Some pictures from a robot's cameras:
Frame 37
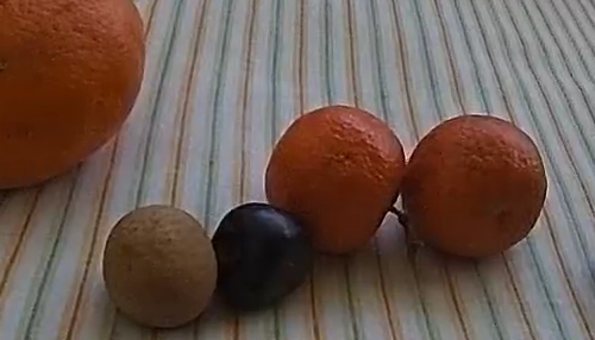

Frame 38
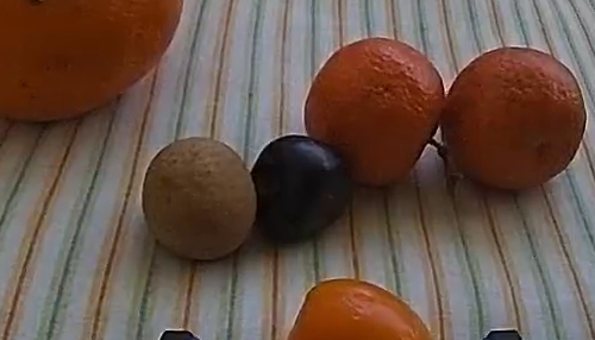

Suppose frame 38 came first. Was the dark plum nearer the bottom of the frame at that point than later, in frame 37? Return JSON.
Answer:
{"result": "no"}
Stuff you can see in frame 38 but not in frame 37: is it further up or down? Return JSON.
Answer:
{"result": "down"}
